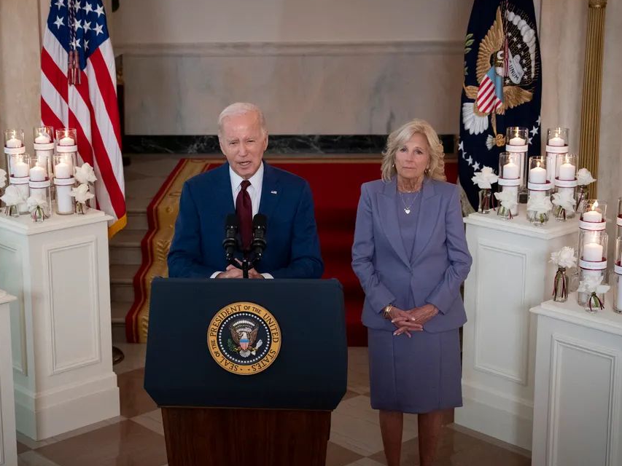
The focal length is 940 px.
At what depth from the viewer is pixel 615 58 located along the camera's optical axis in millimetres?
5745

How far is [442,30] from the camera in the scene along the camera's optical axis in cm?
967

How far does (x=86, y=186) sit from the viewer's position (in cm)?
534

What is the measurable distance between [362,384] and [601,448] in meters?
2.10

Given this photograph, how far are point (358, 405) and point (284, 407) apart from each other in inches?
110

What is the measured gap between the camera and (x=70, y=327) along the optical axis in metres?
5.38

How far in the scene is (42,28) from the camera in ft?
18.8

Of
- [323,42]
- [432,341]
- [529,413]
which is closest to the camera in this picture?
[432,341]

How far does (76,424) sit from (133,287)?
6.21 ft

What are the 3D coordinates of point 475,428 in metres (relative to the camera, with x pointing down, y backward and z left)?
(1.13, -5.50, -0.95)

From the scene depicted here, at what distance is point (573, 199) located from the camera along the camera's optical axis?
5233mm

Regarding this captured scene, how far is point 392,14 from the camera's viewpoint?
383 inches

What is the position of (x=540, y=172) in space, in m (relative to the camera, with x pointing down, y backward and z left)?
(-0.32, -5.13, -1.23)

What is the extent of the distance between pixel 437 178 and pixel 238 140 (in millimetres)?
1167

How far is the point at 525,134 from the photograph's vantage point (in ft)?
17.6

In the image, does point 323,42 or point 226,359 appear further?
point 323,42

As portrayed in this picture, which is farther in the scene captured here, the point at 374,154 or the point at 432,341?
the point at 374,154

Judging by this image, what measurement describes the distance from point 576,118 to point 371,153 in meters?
4.25

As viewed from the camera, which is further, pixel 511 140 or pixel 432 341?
pixel 511 140

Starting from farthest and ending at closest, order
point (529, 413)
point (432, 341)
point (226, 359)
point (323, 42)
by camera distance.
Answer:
1. point (323, 42)
2. point (529, 413)
3. point (432, 341)
4. point (226, 359)

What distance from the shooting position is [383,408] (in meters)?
4.42

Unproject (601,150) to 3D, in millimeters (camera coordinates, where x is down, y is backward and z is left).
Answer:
(-511, -5919, -1789)

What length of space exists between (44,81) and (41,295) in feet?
4.40
